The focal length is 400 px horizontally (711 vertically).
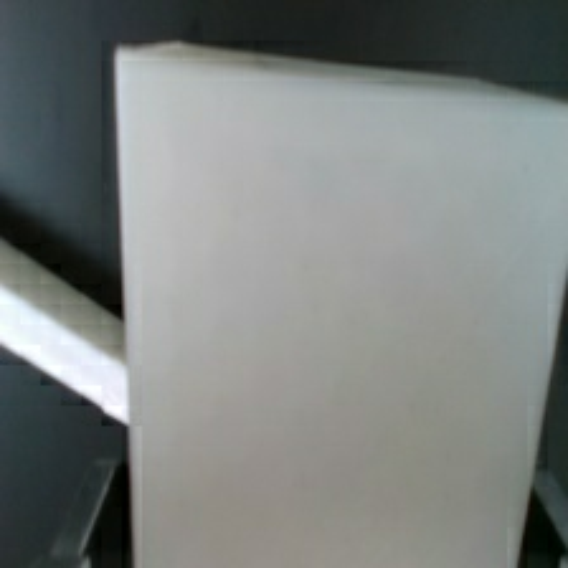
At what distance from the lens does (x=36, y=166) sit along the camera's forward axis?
0.240 m

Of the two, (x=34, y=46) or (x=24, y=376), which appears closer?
(x=34, y=46)

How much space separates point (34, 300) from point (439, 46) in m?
0.256

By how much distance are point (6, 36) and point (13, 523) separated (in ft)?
0.621

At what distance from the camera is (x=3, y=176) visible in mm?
239

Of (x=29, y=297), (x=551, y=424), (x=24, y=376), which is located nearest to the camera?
(x=29, y=297)

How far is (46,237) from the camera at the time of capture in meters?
0.248

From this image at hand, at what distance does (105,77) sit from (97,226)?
5.2 centimetres

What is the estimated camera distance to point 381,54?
249 mm

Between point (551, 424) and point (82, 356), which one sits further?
point (551, 424)

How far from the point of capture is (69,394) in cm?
27.1

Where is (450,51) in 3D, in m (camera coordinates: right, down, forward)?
(0.102, -0.080, 0.252)

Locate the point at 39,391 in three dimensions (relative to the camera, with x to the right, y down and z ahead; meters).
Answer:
(-0.166, 0.042, 0.269)

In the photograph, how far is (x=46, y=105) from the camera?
0.234 metres

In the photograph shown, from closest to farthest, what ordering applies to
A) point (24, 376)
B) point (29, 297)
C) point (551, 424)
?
point (29, 297) < point (24, 376) < point (551, 424)

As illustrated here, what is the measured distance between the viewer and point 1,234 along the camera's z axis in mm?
244

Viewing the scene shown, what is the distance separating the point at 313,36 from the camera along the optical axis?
24.3cm

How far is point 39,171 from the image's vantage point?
0.789 feet

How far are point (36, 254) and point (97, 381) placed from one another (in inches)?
2.40

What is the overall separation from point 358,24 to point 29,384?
25.1 cm

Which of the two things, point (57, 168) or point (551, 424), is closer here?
point (57, 168)

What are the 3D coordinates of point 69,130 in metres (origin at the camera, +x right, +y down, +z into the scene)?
(-0.129, -0.050, 0.238)
